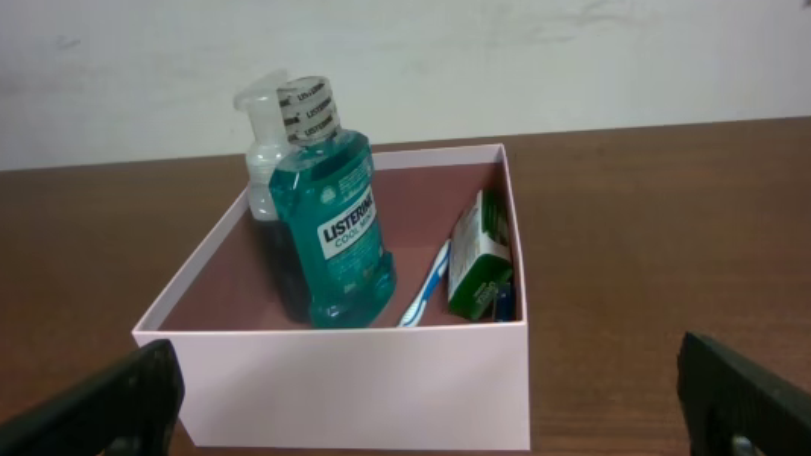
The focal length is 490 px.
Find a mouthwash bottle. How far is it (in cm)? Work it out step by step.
Pixel: (321, 189)
Edge pixels: (278, 213), (373, 194)
Span in pixels = √((373 − 278)² + (213 − 194)²) = 97 px
Actual span ≈ 6.2 cm
Depth = focal length × actual span ÷ span in pixels = 490 × 6.2 ÷ 97 = 31.3 cm
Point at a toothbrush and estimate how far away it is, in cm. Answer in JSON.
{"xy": [426, 291], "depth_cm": 37.2}
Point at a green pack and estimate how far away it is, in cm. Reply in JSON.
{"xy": [479, 268], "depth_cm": 32.0}
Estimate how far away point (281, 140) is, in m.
0.300
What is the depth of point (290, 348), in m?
0.230
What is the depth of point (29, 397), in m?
0.333
